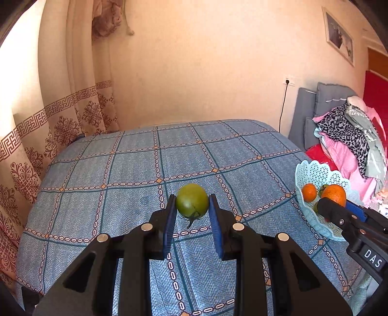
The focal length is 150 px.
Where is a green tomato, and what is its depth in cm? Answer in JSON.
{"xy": [192, 199], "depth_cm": 10.9}
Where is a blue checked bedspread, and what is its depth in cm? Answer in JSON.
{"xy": [121, 175], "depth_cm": 31.3}
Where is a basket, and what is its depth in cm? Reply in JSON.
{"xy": [313, 170], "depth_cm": 26.9}
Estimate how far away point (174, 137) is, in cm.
46.5
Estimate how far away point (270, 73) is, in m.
1.026
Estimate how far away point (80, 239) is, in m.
0.177
